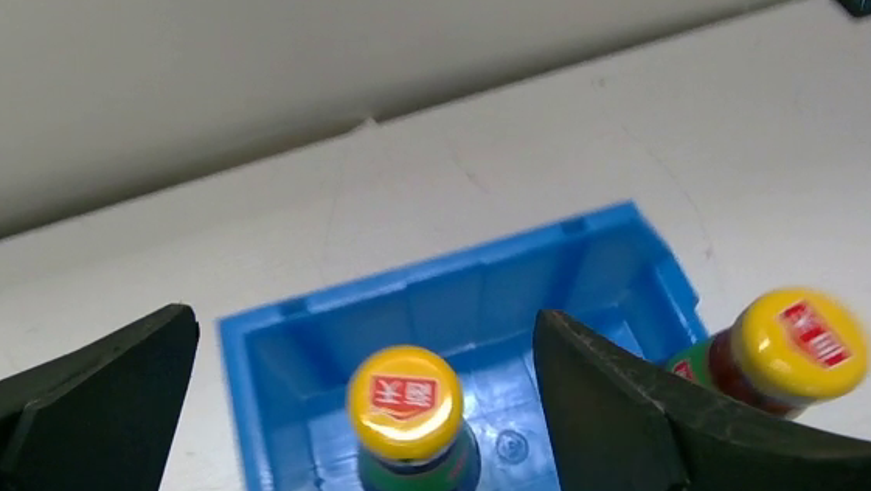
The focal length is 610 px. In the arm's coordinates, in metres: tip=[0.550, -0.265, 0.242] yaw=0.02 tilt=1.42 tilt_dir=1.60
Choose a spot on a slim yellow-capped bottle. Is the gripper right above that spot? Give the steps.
Slim yellow-capped bottle: at (406, 403)
Where the gripper would land: (371, 368)
Offset right in the image ≈ 0.011 m
Offset up in the image ≈ -0.010 m
Image right, in the arm's axes = (cos(yaw), sin(yaw)) = (cos(0.02), sin(0.02)) = (1.000, 0.020)
Image up, in the arm's axes = (-sin(yaw), cos(yaw)) = (-0.020, 1.000)
Move = offset right × image right + offset up × image up = 0.011 × (1.000, 0.020) + (-0.010) × (-0.020, 1.000) = (0.011, -0.010) m
Goal = tip + move = (0.550, -0.265) + (0.011, -0.010) = (0.561, -0.275) m
Length of the move = √(0.011² + (-0.010)²) = 0.015 m
Lined up (within 0.02 m)? 0.015 < 0.02, so yes
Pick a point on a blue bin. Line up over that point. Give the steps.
Blue bin: at (424, 286)
Where the gripper would land: (371, 368)
Offset right in the image ≈ 0.017 m
Offset up in the image ≈ 0.072 m
Image right, in the arm's axes = (cos(yaw), sin(yaw)) = (cos(0.02), sin(0.02)) = (1.000, 0.020)
Image up, in the arm's axes = (-sin(yaw), cos(yaw)) = (-0.020, 1.000)
Move = offset right × image right + offset up × image up = 0.017 × (1.000, 0.020) + 0.072 × (-0.020, 1.000) = (0.016, 0.072) m
Goal = tip + move = (0.550, -0.265) + (0.016, 0.072) = (0.566, -0.193) m
Length of the move = √(0.016² + 0.072²) = 0.074 m
Already lined up (within 0.02 m)? 0.074 ≥ 0.02, so no
